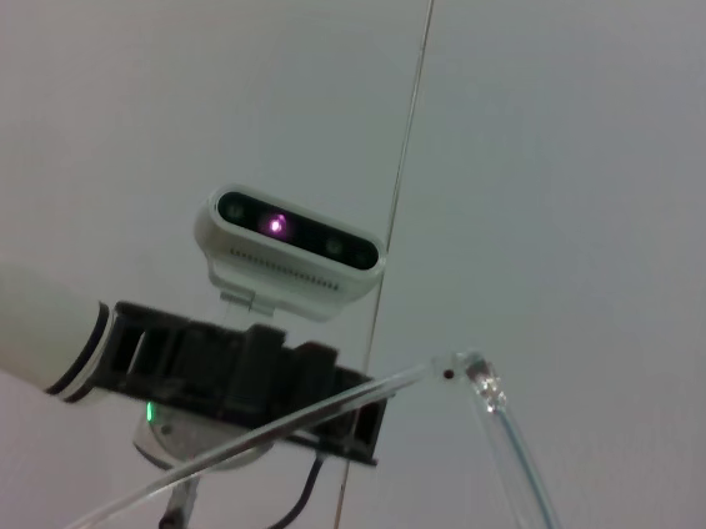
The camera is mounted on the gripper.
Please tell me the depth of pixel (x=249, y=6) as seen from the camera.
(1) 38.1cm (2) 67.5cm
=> (2)
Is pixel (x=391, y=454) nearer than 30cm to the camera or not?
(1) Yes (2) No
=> (2)
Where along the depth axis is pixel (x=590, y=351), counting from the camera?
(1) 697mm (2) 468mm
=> (1)
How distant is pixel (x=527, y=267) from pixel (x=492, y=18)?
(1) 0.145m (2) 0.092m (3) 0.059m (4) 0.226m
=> (4)
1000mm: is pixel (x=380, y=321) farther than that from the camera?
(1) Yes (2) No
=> (2)
